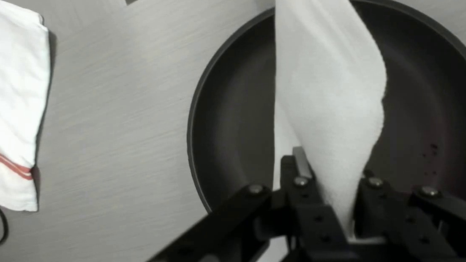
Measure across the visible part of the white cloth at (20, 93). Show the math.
Actual size ≈ 33.2 cm
Endpoints: (20, 7), (20, 210)
Apparent size = 210 − 7 = 203 px
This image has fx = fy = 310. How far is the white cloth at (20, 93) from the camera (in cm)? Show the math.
Depth = focal length × actual size ÷ apparent size = 310 × 33.2 ÷ 203 = 50.7 cm
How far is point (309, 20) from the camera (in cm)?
14.3
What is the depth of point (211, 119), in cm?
39.1
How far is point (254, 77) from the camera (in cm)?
38.3
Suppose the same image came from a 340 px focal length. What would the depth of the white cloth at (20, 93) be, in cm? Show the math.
Depth = focal length × actual size ÷ apparent size = 340 × 33.2 ÷ 203 = 55.6 cm
